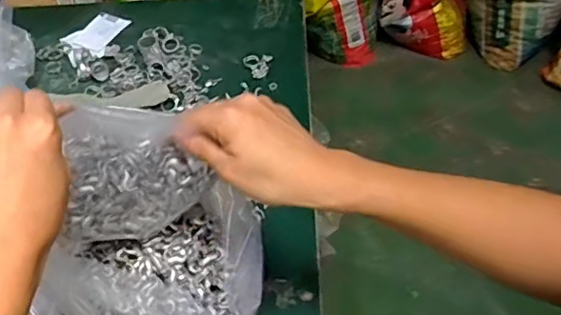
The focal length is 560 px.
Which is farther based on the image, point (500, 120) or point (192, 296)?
point (500, 120)

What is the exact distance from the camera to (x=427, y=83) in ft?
6.153

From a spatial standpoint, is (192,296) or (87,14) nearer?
(192,296)

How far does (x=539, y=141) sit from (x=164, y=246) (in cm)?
150.8

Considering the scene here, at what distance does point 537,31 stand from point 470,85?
9.77 inches

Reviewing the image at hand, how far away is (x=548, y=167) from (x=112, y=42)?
1207 millimetres

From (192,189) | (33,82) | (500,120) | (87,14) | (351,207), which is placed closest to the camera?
(351,207)

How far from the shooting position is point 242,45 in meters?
0.746

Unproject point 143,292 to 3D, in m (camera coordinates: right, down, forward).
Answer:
(-0.114, 0.111, 0.455)

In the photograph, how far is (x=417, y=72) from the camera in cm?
188.1

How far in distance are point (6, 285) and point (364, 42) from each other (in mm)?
1647

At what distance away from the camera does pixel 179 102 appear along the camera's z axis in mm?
677

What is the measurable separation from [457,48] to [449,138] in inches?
14.18

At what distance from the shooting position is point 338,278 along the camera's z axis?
134.1 centimetres

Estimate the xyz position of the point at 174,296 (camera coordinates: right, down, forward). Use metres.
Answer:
(-0.088, 0.113, 0.454)

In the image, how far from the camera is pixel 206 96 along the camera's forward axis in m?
0.670

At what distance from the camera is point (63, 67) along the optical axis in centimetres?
73.4

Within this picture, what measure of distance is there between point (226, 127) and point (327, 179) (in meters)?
0.074

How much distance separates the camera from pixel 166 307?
44.6cm

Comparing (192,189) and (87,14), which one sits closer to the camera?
(192,189)

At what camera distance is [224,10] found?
0.797 m

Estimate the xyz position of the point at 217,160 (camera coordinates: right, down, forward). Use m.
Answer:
(-0.044, 0.002, 0.377)

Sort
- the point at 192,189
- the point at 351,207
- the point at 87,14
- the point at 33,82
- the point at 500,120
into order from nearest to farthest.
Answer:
the point at 351,207, the point at 192,189, the point at 33,82, the point at 87,14, the point at 500,120
